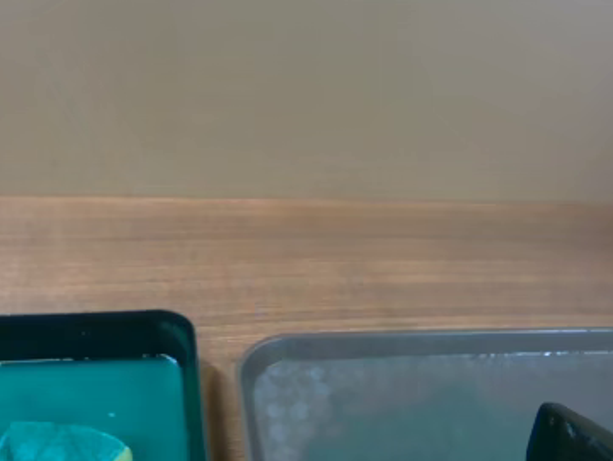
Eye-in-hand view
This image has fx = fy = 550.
Prompt: Pick the farther one: the spot at pixel (233, 341) or the spot at pixel (427, 84).
Response: the spot at pixel (427, 84)

Prompt: Tell me the distance from the viewpoint to the spot at pixel (610, 349).
Response: about 47.2 centimetres

Prompt: How far is the spot at pixel (118, 446) from where the picture was taken?
Response: about 28.8 centimetres

